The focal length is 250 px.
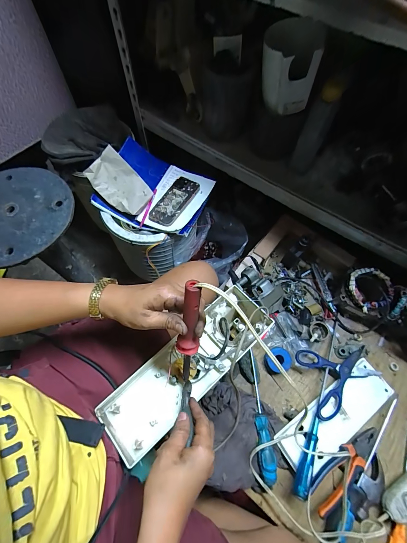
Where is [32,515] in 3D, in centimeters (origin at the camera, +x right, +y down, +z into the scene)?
(-14.0, 19.9, 20.4)

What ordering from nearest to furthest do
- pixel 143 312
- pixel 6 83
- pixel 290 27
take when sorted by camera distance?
pixel 143 312 → pixel 290 27 → pixel 6 83

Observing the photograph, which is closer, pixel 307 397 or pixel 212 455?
pixel 212 455

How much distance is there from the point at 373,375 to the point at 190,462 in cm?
49.1

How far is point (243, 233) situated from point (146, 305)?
0.506m

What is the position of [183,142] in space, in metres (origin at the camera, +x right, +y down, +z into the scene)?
(-0.061, -0.400, 0.776)

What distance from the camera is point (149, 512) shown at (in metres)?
0.242

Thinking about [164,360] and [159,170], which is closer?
[164,360]

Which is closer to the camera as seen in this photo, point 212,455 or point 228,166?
point 212,455

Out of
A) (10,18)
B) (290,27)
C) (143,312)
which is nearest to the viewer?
(143,312)

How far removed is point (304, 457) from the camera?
1.525 ft

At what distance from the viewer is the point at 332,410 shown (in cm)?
52.0

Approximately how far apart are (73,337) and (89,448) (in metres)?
0.175

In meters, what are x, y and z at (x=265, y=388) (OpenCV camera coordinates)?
(0.140, 0.261, 0.560)

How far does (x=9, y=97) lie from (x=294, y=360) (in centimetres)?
104.8

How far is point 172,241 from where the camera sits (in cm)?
71.5

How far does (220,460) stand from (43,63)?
108.4 centimetres

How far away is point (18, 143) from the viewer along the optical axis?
31.29 inches

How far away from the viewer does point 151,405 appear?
38.7cm

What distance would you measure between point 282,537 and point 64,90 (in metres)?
1.236

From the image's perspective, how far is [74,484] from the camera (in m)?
0.271

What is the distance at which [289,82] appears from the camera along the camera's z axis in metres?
0.538

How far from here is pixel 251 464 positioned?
0.471m
